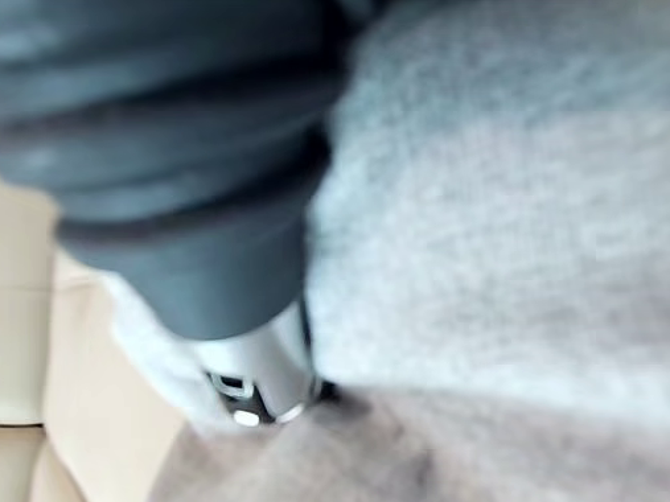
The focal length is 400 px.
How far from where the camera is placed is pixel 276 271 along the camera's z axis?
68mm

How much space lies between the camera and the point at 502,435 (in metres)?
0.061

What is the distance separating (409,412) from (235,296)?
1.45 inches

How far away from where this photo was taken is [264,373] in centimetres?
7.4

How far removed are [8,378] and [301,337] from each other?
1067 mm

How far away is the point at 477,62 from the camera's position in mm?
59

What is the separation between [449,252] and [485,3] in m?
0.036

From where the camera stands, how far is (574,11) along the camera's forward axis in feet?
0.184

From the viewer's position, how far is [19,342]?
85.1 centimetres

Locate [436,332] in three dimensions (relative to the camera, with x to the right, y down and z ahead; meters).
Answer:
(0.017, 0.013, 0.065)

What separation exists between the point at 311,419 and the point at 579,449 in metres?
0.045

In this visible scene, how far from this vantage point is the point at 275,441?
0.079 m

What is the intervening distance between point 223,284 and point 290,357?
0.020 meters

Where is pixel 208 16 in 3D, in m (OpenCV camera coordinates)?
(-0.015, -0.028, 0.049)

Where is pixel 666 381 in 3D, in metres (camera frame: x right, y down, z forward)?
(0.044, 0.017, 0.052)

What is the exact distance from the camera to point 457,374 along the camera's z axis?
0.209 ft

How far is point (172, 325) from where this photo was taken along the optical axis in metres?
0.069
